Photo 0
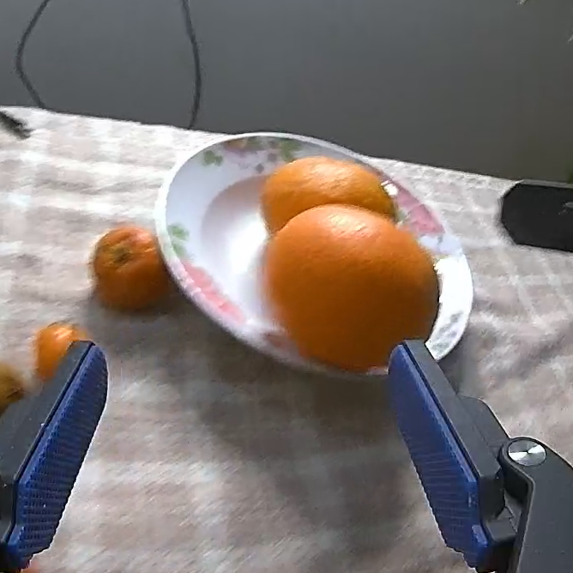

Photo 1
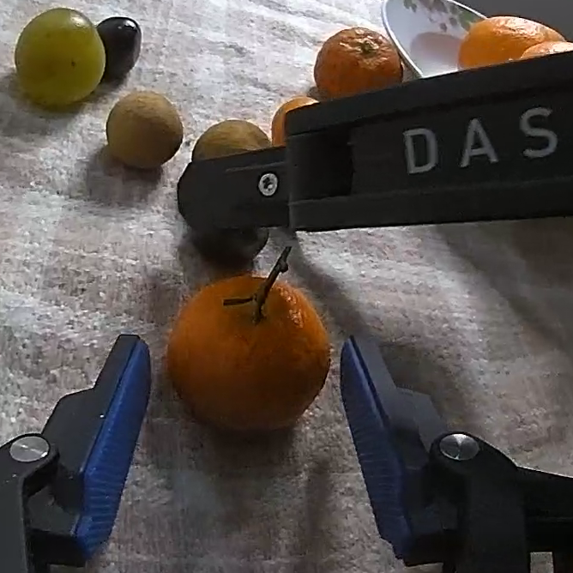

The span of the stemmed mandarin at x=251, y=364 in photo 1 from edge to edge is 1.5 in.
